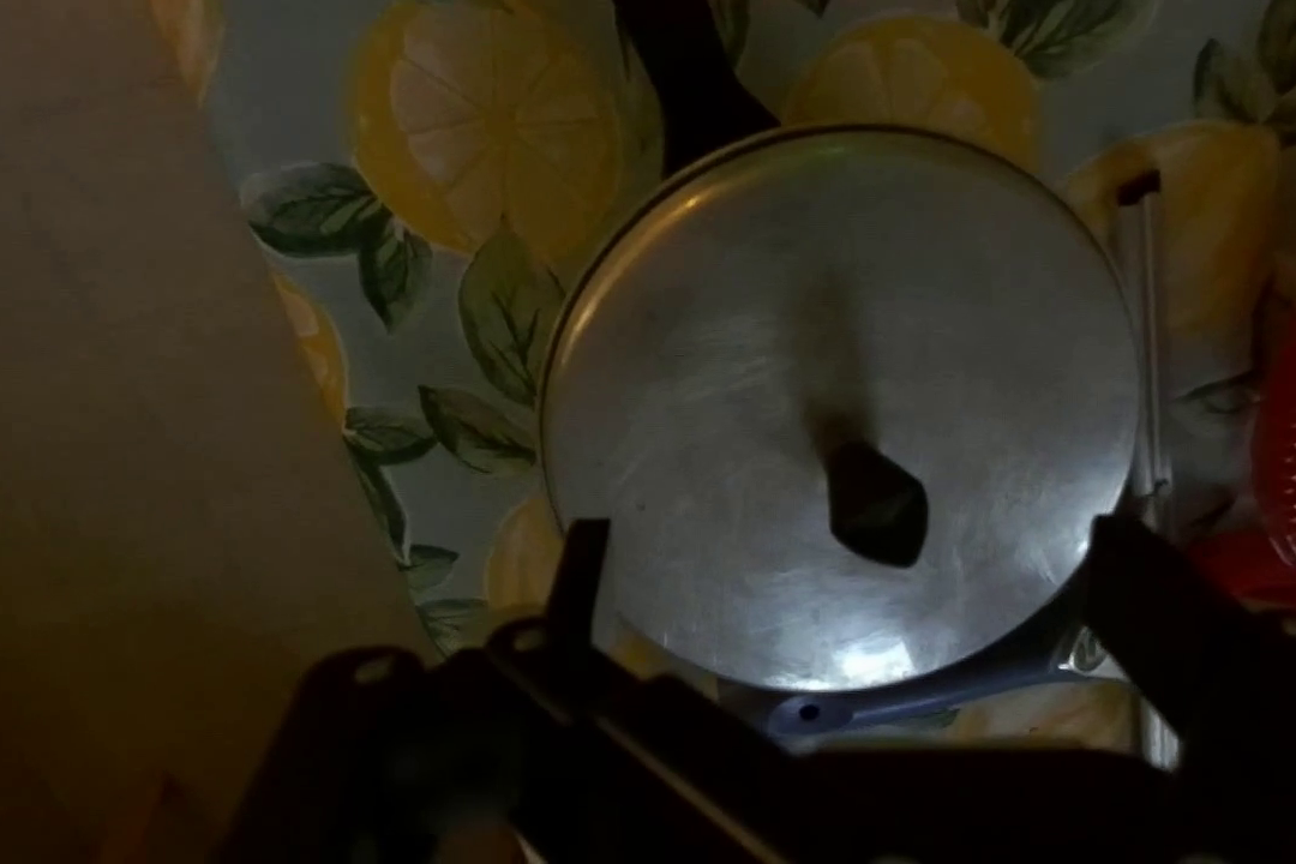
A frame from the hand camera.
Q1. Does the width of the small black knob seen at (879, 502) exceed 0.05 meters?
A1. no

